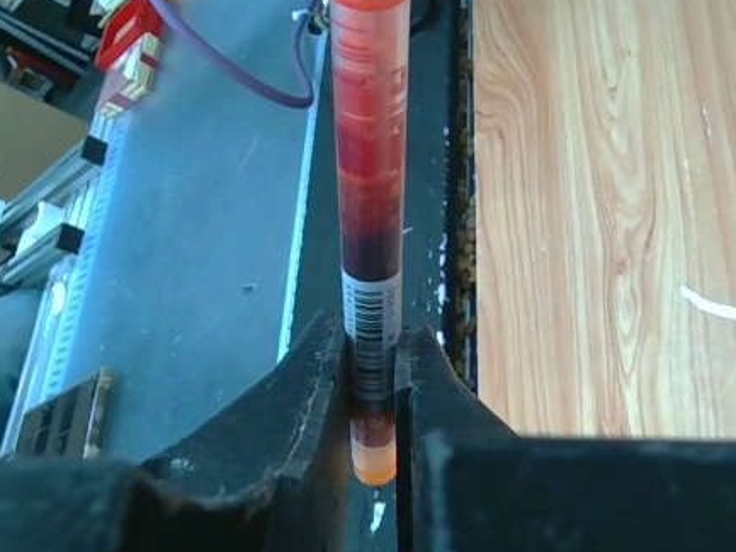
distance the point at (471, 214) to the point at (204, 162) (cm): 32.0
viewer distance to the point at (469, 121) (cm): 39.1
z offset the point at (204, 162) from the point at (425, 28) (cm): 17.3
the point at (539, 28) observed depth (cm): 36.9
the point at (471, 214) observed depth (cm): 36.7
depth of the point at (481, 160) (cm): 36.9
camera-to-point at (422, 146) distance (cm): 40.7
